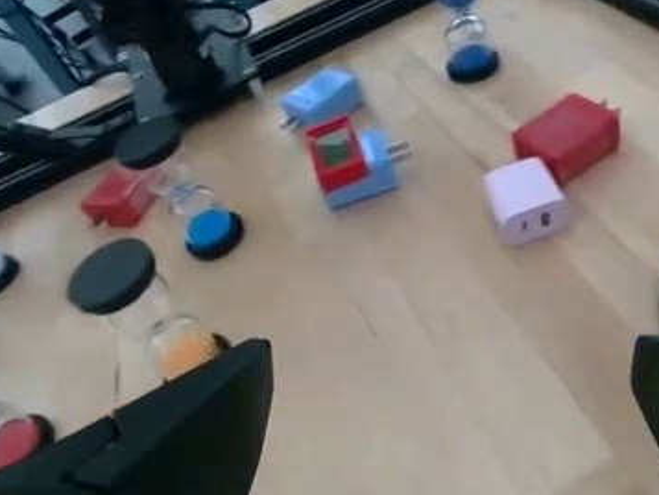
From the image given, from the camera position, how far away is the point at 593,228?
0.348m

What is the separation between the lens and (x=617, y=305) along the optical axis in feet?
1.008

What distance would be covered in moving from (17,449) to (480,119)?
15.21 inches

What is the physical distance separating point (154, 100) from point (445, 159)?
1.048 feet

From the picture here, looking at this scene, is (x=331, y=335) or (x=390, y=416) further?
(x=331, y=335)

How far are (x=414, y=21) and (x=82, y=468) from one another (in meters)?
0.600

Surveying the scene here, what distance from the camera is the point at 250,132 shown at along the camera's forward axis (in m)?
0.562

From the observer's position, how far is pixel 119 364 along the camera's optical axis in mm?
417

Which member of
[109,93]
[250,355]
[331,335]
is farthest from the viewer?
[109,93]

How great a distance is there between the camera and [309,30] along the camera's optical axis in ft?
2.112

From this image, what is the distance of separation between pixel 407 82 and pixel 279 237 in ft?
0.626

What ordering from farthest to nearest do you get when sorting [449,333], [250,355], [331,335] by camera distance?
[331,335] → [449,333] → [250,355]

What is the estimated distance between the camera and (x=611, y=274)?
322mm

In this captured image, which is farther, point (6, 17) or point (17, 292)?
point (6, 17)

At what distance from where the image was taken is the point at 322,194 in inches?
18.23

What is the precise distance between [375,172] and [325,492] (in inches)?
8.57

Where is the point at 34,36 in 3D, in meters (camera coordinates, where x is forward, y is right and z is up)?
(1.788, -0.813, 0.588)

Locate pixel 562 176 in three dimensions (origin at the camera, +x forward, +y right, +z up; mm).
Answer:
(373, 151, 46)

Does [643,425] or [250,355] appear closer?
[250,355]

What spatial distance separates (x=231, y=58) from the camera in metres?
0.604

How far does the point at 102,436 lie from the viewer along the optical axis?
71 millimetres

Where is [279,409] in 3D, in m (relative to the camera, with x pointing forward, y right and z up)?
(0.345, -0.027, -0.092)

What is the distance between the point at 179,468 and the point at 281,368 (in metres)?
0.295
